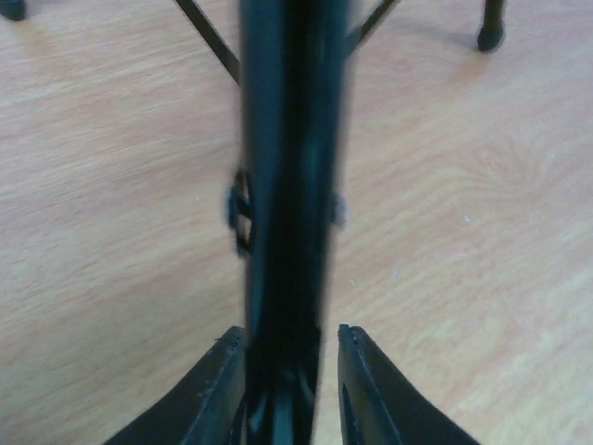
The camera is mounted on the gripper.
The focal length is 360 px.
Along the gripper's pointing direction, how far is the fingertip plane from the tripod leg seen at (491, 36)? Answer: 23.7 cm
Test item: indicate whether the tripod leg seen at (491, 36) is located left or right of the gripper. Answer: right
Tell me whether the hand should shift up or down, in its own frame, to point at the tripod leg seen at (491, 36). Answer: up
